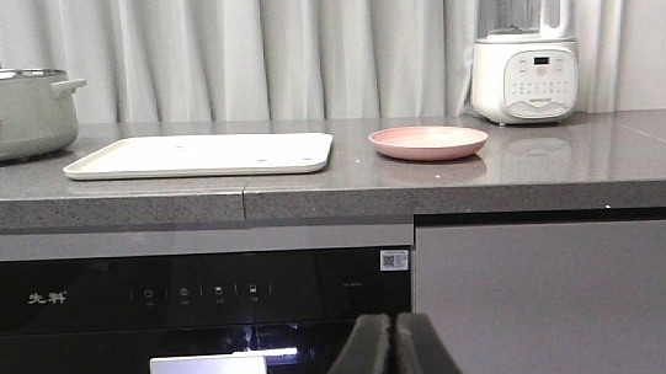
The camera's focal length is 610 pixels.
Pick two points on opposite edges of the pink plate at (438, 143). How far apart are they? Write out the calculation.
Physical size ≈ 17.6 cm
Opposite edges: (372, 143), (484, 143)
Size in the image = 484 − 372 = 112 px
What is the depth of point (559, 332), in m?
0.891
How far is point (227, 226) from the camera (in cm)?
81.7
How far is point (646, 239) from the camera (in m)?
0.854
